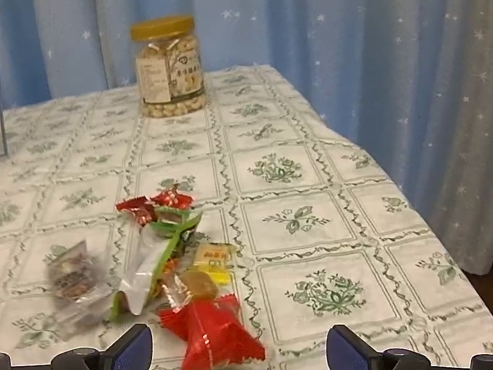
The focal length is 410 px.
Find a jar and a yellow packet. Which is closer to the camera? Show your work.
Jar: at (169, 54), depth ≈ 51.9 cm
Yellow packet: at (211, 257), depth ≈ 30.0 cm
Comparison: 30.0 < 51.9
Closer to the camera: yellow packet
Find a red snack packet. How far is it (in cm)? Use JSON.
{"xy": [217, 340], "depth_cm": 21.1}
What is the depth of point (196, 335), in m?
0.212
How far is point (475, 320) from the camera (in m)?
0.236
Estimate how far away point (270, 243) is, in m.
0.324
